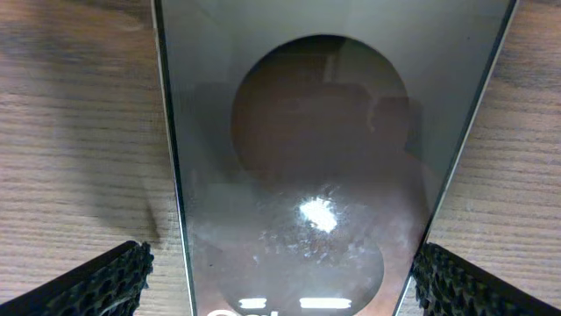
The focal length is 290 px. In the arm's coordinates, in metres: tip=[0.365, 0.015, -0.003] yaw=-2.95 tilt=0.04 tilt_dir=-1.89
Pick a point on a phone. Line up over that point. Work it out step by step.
Phone: pixel (324, 158)
Where the gripper would land: (279, 246)
Error right in the picture ≈ 0.014 m
Error up in the picture ≈ 0.034 m
Picture right, in the arm's axes = (cos(yaw), sin(yaw)) = (cos(-2.95), sin(-2.95)) = (-0.982, -0.190)
Picture up, in the arm's axes = (-sin(yaw), cos(yaw)) = (0.190, -0.982)
Move = error right · picture right + error up · picture up = 0.014 · (-0.982, -0.190) + 0.034 · (0.190, -0.982) = (-0.007, -0.036) m
New position = tip + move = (0.365, 0.015) + (-0.007, -0.036) = (0.358, -0.021) m
Length of the move = √((-0.007)² + (-0.036)²) = 0.037 m
Lined up before the move (within 0.02 m)? 0.037 ≥ 0.02, so no
